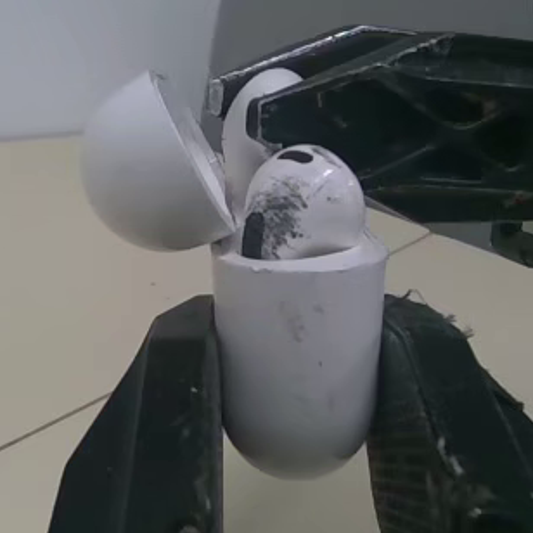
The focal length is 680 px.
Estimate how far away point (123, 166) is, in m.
0.073
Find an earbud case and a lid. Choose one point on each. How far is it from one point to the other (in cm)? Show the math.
Earbud case: at (293, 366), depth ≈ 7.3 cm
Lid: at (147, 163), depth ≈ 7.3 cm
Difference across the image ≈ 2.7 cm
Depth difference = 7.3 - 7.3 = 0.0 cm
Distance = √(difference across the image² + depth difference²) = √(2.7² + 0.0²) = 2.7 cm
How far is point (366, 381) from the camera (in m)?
0.077
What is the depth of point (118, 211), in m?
0.076
